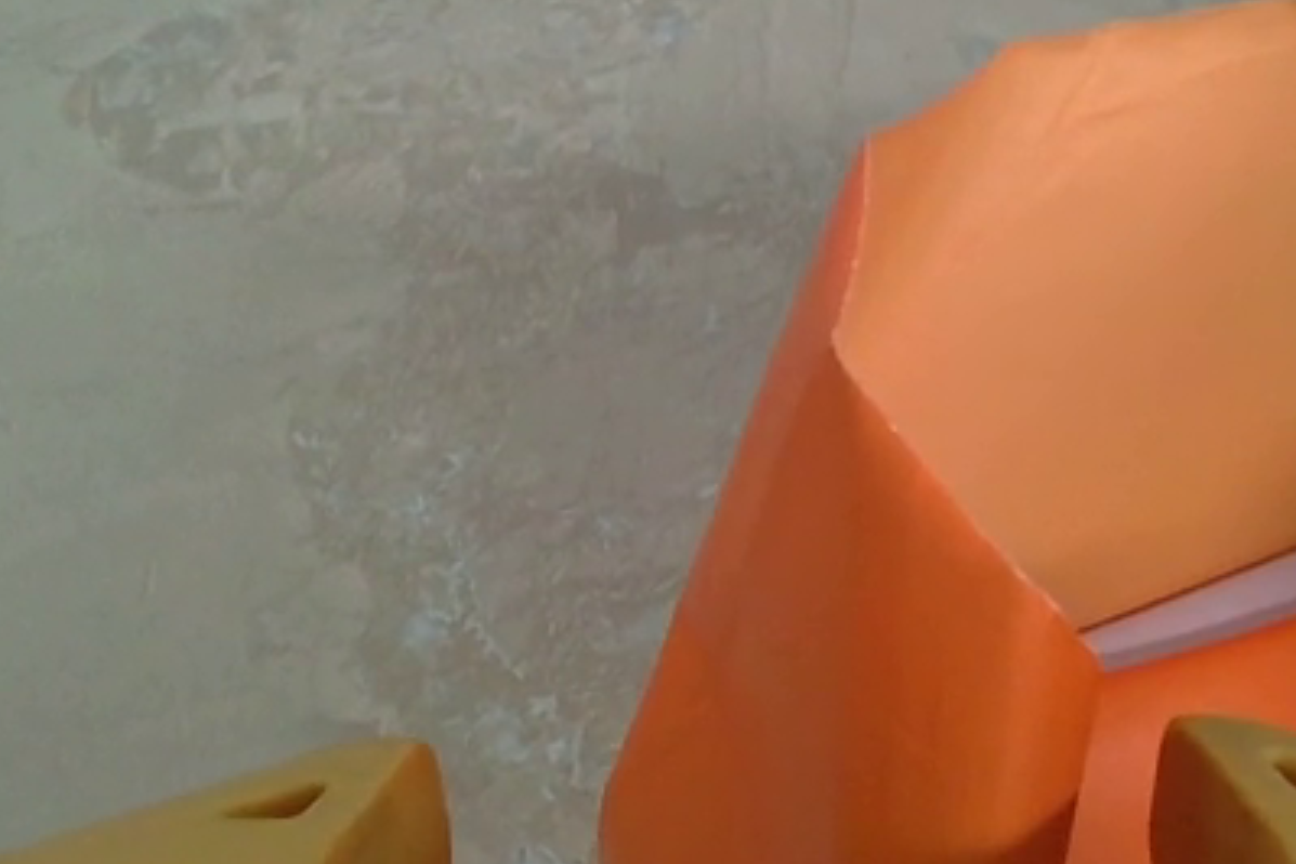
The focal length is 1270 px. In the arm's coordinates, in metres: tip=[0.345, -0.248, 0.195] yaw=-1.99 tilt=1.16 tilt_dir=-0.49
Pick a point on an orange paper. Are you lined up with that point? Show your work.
Orange paper: pixel (1193, 297)
Spot straight below the gripper: (790, 781)
Error right in the picture ≈ 0.042 m
Error up in the picture ≈ 0.053 m
Picture right, in the arm's axes = (cos(yaw), sin(yaw)) = (cos(-1.99), sin(-1.99)) = (-0.407, -0.913)
Picture up, in the arm's axes = (-sin(yaw), cos(yaw)) = (0.913, -0.407)
Move = error right × picture right + error up × picture up = 0.042 × (-0.407, -0.913) + 0.053 × (0.913, -0.407) = (0.031, -0.060) m
Goal = tip + move = (0.345, -0.248) + (0.031, -0.060) = (0.376, -0.308) m
Length of the move = √(0.031² + (-0.060)²) = 0.068 m
Lined up (within 0.02 m)? 0.068 ≥ 0.02, so no
